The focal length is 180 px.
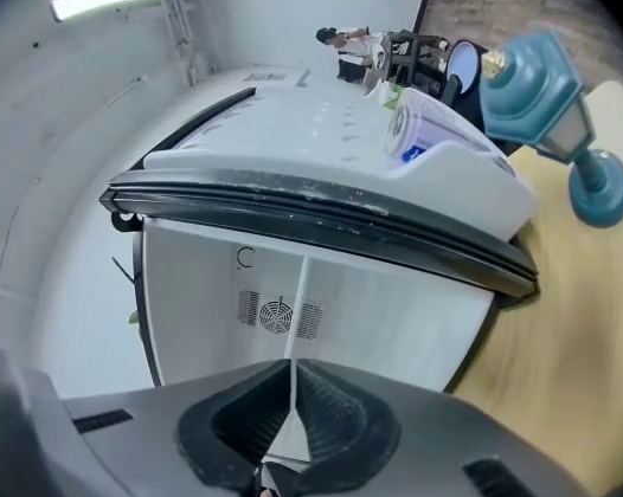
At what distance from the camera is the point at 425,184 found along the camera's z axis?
0.366ft

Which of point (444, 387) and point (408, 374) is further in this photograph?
point (408, 374)

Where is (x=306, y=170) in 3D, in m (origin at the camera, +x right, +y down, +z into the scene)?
(-0.003, -0.053, 0.120)

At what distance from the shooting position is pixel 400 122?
0.131 meters

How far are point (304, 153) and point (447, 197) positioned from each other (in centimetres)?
12.4

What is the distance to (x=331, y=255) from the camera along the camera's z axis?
150 millimetres

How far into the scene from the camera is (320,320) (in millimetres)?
379

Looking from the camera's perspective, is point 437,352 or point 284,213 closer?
point 284,213

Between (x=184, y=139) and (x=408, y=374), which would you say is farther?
(x=408, y=374)

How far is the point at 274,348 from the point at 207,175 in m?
0.405

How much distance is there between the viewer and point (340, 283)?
14.47 inches

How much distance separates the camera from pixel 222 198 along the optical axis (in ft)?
0.369

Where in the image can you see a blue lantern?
(553, 89)

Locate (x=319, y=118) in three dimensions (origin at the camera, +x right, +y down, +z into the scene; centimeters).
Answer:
(1.3, -18.3, 23.0)

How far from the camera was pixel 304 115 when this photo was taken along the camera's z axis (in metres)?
0.238

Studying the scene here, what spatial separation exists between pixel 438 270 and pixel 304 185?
4.42 inches

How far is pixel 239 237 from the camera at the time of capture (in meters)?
0.159

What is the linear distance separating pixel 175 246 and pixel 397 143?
0.906 ft
